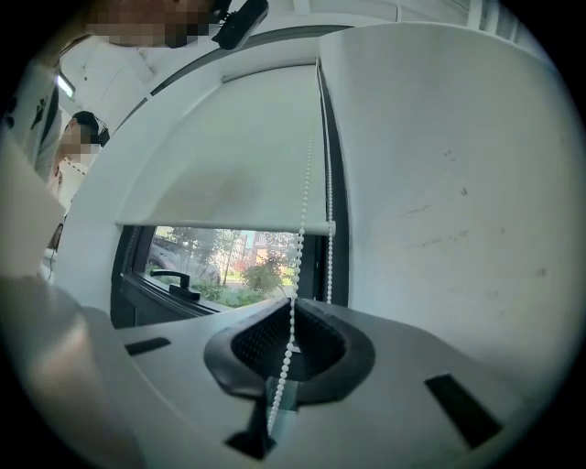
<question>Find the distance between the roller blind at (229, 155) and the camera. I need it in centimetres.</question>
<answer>It's about 27.9 cm away.</answer>
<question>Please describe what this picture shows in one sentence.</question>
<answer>A wide-angle view from a gripper shows a partly lowered pale roller blind with a beaded cord in front of a dark-framed window, with people at the upper left and greenery outside.</answer>
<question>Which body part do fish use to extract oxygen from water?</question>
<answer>Fish use their gills to extract oxygen from water.</answer>
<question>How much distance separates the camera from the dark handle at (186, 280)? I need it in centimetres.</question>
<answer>Estimated at 31.1 cm.</answer>
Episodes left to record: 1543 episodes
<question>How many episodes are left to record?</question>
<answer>1543 episodes</answer>
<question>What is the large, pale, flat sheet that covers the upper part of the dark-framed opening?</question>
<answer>It is a roller blind.</answer>
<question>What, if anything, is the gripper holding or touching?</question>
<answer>The gripper appears to be in contact with a white beaded chain.</answer>
